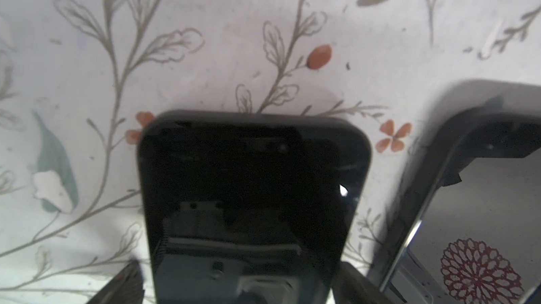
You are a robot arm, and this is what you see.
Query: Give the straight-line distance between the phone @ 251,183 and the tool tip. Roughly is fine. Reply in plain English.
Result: Measured from the fingertips, the phone @ 251,183 is 2in away.
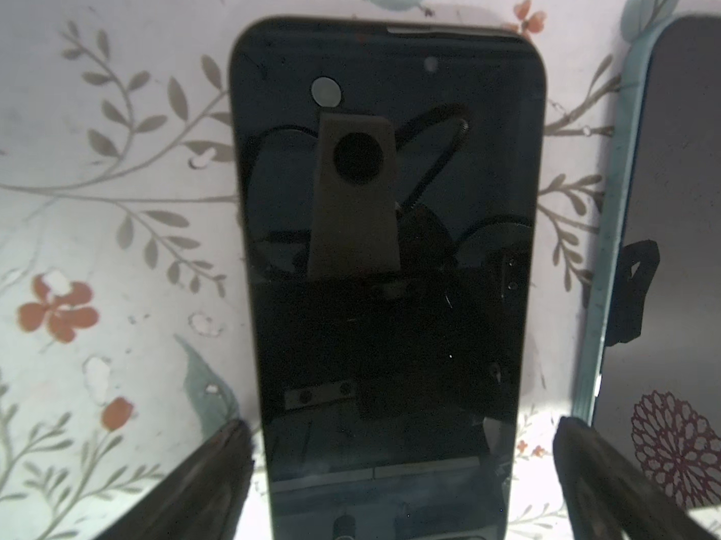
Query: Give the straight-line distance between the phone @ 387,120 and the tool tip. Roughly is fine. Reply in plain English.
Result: Measured from the fingertips, the phone @ 387,120 is 3in away.
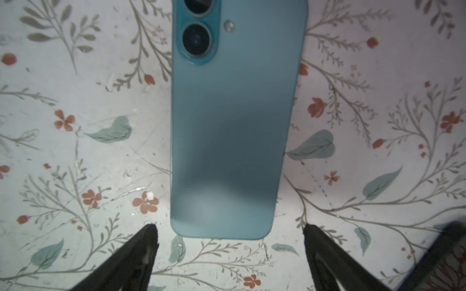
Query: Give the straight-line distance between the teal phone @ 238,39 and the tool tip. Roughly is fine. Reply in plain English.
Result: Measured from the fingertips, the teal phone @ 238,39 is 4in away.
